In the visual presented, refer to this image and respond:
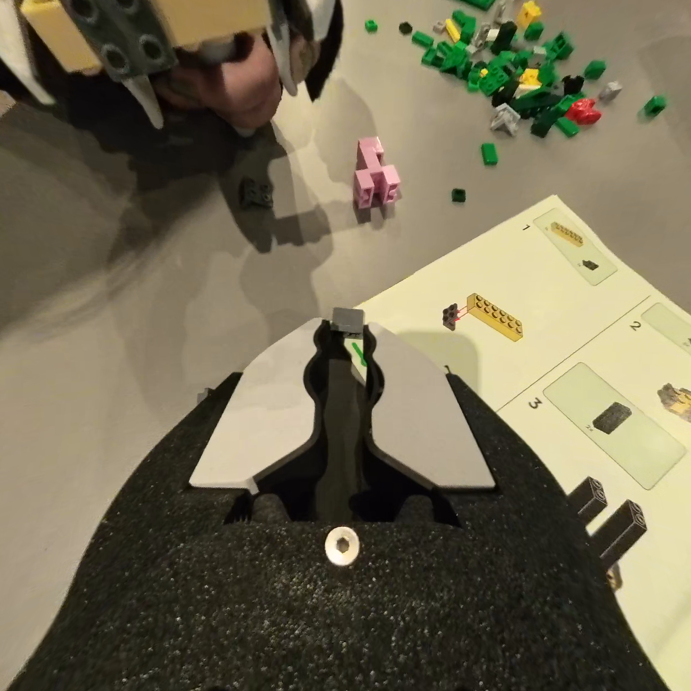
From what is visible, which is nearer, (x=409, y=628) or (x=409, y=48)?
(x=409, y=628)

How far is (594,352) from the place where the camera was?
0.156 m

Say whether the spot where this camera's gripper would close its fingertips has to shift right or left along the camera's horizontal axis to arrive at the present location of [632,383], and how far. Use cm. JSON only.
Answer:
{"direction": "right", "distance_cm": 14.6}

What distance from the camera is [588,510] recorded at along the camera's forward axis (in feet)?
0.403

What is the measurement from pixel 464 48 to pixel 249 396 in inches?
12.33

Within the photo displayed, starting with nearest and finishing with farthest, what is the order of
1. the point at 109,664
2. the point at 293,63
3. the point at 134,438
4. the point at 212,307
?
the point at 109,664 → the point at 293,63 → the point at 134,438 → the point at 212,307

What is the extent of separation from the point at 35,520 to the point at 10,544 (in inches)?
0.43

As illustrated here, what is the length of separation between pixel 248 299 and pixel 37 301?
0.348 feet

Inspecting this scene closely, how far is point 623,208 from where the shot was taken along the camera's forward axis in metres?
0.194

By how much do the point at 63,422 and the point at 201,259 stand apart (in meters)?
0.101

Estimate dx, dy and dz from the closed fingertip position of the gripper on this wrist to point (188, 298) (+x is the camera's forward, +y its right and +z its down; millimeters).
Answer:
(11, -84, -15)

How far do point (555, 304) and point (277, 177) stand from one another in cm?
18.5

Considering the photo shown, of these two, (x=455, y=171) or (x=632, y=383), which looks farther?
(x=455, y=171)

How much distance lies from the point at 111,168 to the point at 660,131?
38.6 centimetres

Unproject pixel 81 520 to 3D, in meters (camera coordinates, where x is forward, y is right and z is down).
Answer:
(0.122, -0.110, 0.073)

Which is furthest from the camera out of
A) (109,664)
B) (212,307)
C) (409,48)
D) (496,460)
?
(409,48)

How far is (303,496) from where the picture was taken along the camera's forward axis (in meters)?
0.129

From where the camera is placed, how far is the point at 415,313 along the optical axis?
6.31 inches

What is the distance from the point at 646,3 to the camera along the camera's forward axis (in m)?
0.271

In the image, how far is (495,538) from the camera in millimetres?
54

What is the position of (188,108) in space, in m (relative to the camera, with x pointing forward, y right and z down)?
(0.197, -0.107, -0.160)

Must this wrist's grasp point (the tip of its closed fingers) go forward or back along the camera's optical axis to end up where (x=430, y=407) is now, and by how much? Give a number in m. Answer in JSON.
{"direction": "back", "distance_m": 0.061}

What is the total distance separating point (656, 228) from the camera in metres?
0.190

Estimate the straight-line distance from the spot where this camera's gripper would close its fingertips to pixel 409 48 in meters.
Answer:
0.248

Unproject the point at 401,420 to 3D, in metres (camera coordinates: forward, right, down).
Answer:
(0.078, 0.015, 0.020)

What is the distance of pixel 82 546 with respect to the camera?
11.9cm
